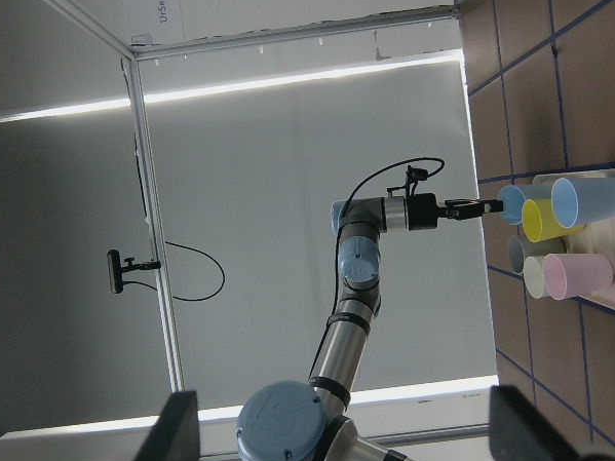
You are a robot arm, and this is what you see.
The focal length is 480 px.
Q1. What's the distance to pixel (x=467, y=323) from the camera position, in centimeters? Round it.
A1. Roughly 244 centimeters.

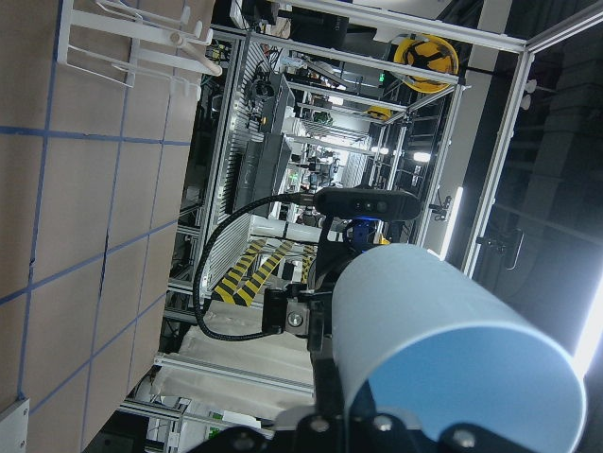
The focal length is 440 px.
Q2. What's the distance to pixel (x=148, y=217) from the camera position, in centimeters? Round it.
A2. Roughly 112 centimeters.

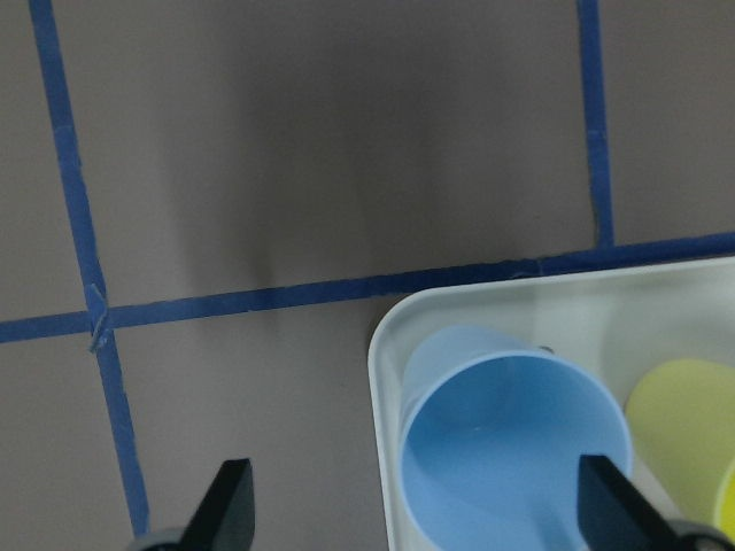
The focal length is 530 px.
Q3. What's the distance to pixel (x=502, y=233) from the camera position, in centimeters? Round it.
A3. Roughly 25 centimeters.

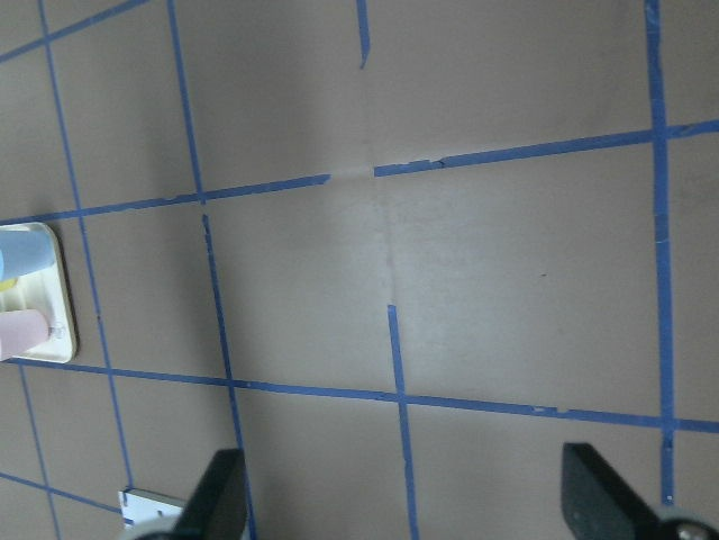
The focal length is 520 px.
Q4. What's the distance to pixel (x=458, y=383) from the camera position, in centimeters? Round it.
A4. Roughly 52 centimeters.

